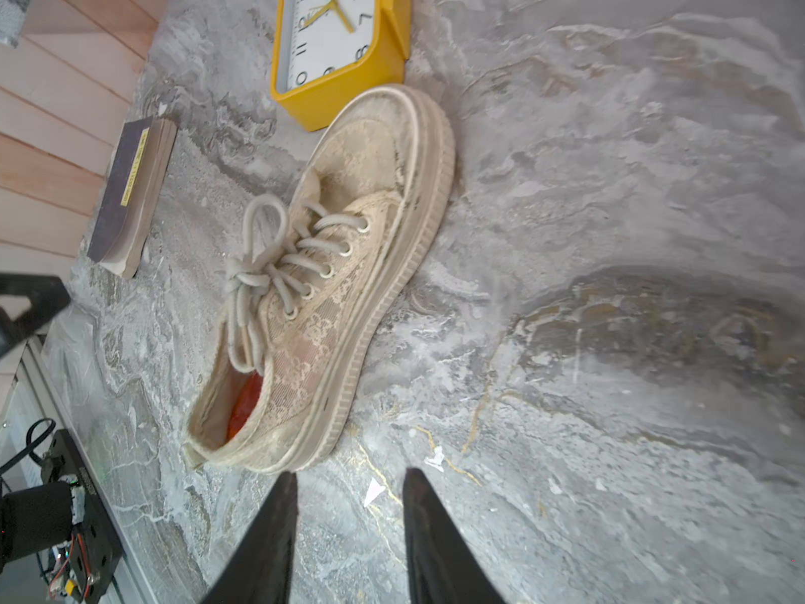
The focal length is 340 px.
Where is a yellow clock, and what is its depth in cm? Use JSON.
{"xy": [340, 51], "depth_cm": 24.8}
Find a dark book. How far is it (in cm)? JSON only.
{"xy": [139, 166], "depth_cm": 41.0}
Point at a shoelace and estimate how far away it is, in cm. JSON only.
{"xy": [253, 273], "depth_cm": 18.4}
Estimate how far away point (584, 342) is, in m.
0.174
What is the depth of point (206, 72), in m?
0.400
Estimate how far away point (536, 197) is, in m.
0.196
